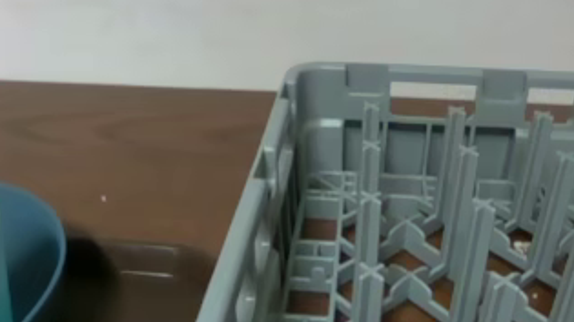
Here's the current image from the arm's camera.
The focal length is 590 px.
[request] Is the spot at pixel column 102, row 62 nearer to the camera than the spot at pixel column 551, row 128, or the other way round?
[reply] spot at pixel column 551, row 128
[request] Is the spot at pixel column 243, row 59 nearer to the camera than the spot at pixel column 434, row 102, or the other way round?
[reply] spot at pixel column 434, row 102
[request] Is the spot at pixel column 22, row 253 nearer to the camera than the spot at pixel column 108, row 155, or the other way round?
[reply] spot at pixel column 22, row 253
[request] How far is the spot at pixel column 312, row 11 from where the picture was taken? Use meters. Digits only.
[reply] 0.574
[request] Give the 3D distance separating the spot at pixel column 312, row 11 and the spot at pixel column 102, row 62. Use meters. Digits only.
[reply] 0.228
